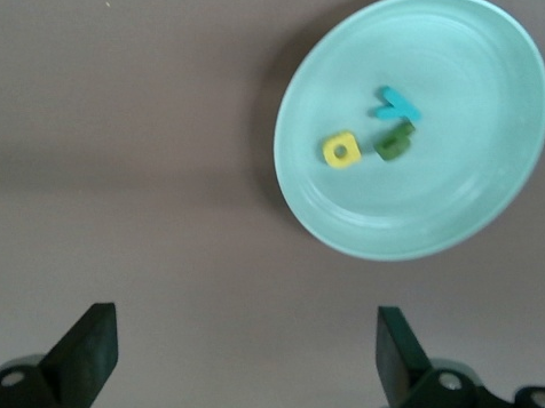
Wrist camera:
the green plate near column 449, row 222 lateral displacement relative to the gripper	right 14.8 centimetres
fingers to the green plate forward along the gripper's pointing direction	18.8 centimetres
